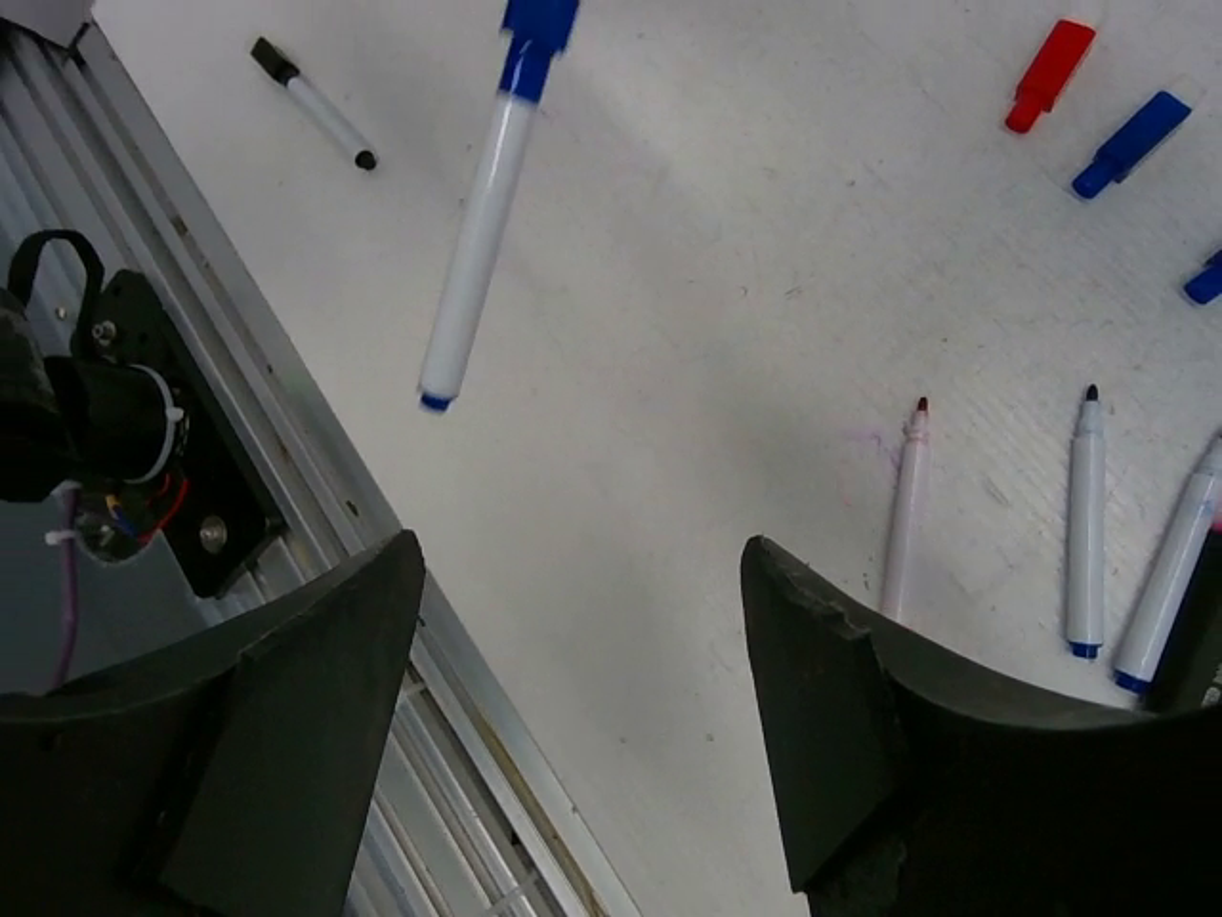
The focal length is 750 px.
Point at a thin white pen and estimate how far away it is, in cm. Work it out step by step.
Pixel: (1083, 545)
Edges: (1085, 398), (1085, 658)
Apparent size = 658 - 398 = 260 px
Actual size: about 8.4 cm
Depth = focal length * actual size / apparent size = 750 * 8.4 / 260 = 24.2 cm
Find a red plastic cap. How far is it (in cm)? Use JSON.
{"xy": [1066, 42], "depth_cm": 24.3}
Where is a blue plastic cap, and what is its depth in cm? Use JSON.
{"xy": [1165, 113], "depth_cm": 23.0}
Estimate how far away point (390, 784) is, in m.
0.36
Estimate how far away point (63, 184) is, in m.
0.48
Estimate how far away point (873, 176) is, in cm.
27.7
